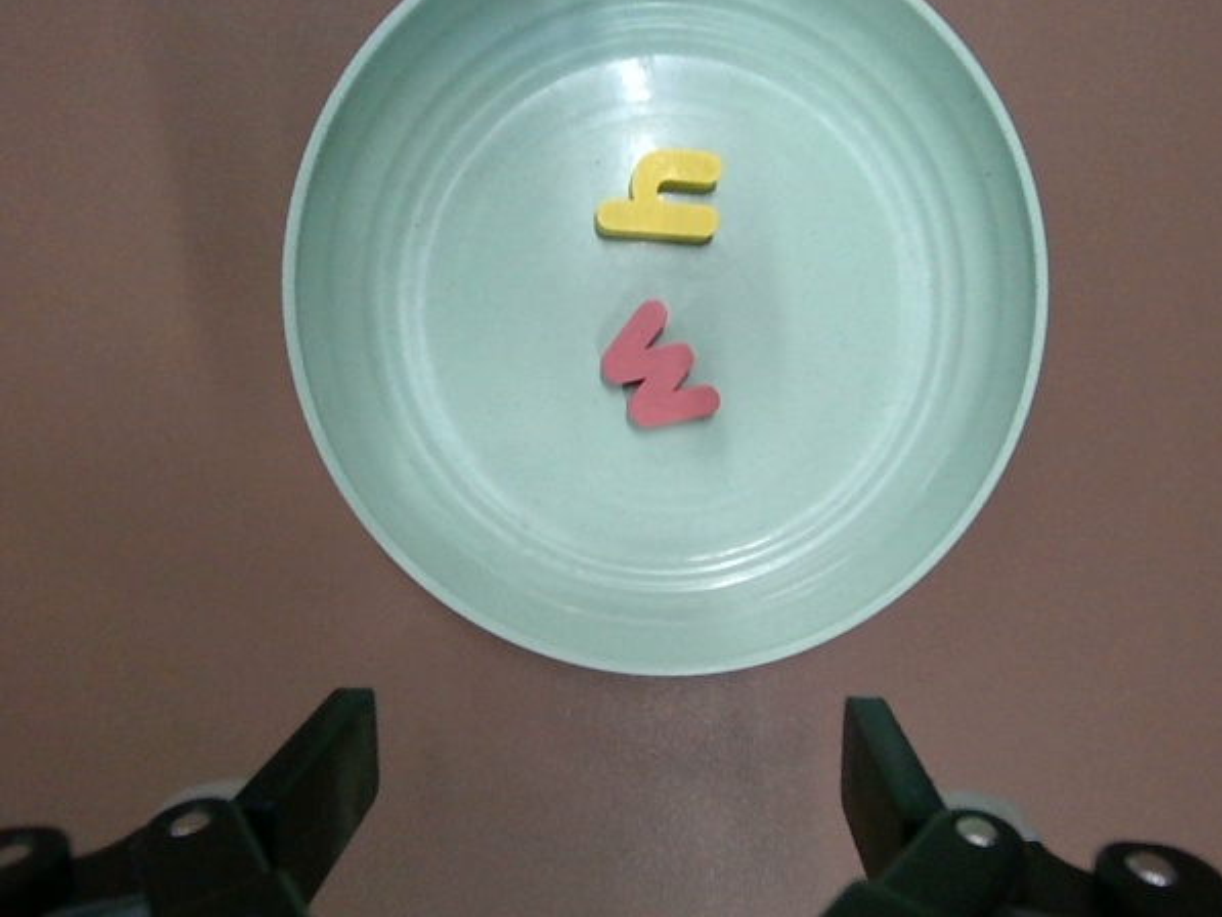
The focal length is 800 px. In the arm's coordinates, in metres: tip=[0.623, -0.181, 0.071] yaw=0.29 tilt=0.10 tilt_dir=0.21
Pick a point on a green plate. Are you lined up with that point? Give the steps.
Green plate: pixel (862, 303)
Where the gripper would land: (605, 651)
Error right in the image ~ 0.078 m
Error up in the image ~ 0.093 m
Image right, in the arm's axes = (cos(yaw), sin(yaw)) = (cos(0.29), sin(0.29)) = (0.958, 0.286)
Image up, in the arm's axes = (-sin(yaw), cos(yaw)) = (-0.286, 0.958)
Move = error right * image right + error up * image up = 0.078 * (0.958, 0.286) + 0.093 * (-0.286, 0.958) = (0.048, 0.111) m
Goal = tip + move = (0.623, -0.181) + (0.048, 0.111) = (0.671, -0.070) m
Distance to move = sqrt(0.048**2 + 0.111**2) = 0.121 m
Lined up (within 0.02 m)? 0.121 >= 0.02, so no
